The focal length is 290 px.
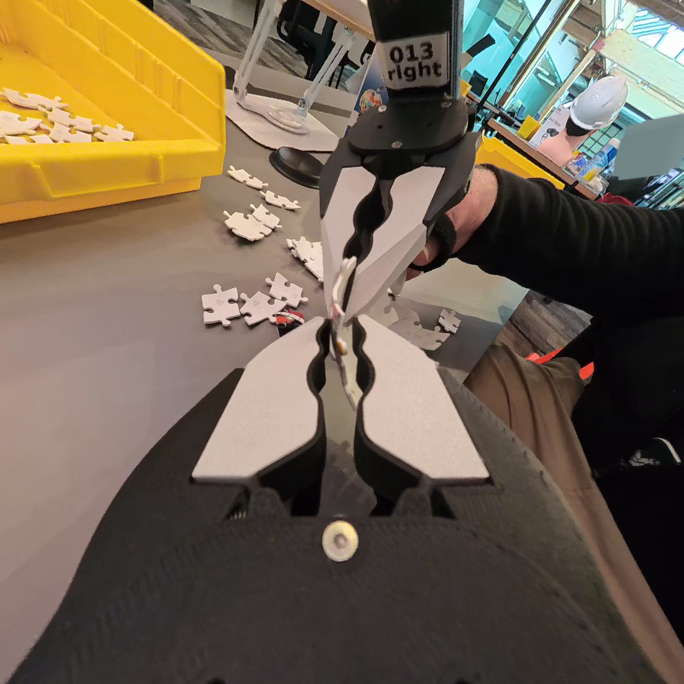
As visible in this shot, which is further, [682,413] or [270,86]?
[270,86]

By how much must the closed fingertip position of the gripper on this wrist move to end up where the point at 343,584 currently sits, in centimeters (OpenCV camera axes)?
(0.0, 4.7, -9.9)

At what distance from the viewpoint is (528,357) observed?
1747 mm

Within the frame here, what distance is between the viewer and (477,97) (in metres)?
3.829

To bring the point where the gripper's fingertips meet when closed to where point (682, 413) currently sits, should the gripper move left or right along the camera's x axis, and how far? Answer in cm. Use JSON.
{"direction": "right", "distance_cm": 27.9}

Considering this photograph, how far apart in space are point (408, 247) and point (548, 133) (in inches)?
91.88

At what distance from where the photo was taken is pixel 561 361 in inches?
16.87

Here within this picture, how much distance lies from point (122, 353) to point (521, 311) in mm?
2507

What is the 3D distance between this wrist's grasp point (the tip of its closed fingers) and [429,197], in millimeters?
81

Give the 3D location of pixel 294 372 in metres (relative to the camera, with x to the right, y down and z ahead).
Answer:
(-0.015, 0.010, 0.092)

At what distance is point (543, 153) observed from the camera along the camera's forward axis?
5.562ft

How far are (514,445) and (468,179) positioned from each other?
0.468 feet

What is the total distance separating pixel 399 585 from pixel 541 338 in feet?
8.057

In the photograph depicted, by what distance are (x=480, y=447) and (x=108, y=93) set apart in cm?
43.6

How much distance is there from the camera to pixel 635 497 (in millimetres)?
247

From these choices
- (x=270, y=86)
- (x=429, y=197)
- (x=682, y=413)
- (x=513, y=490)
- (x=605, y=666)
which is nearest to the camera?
(x=605, y=666)

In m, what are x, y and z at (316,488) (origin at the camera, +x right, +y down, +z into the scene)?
(-0.015, 0.086, 0.168)

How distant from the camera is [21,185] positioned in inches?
6.50

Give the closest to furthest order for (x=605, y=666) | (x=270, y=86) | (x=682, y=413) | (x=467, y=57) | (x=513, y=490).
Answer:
1. (x=605, y=666)
2. (x=513, y=490)
3. (x=682, y=413)
4. (x=270, y=86)
5. (x=467, y=57)

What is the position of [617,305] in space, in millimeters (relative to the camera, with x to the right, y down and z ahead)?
(294, -39, 306)

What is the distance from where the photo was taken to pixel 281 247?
0.291m

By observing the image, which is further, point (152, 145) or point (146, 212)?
point (146, 212)

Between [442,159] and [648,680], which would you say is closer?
[648,680]

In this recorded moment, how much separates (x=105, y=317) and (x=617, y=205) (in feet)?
1.493

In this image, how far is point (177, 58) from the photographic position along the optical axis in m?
0.237

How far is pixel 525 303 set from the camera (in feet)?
7.578

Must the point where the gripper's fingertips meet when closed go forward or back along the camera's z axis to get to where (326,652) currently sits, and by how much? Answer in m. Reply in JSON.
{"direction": "back", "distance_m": 0.105}
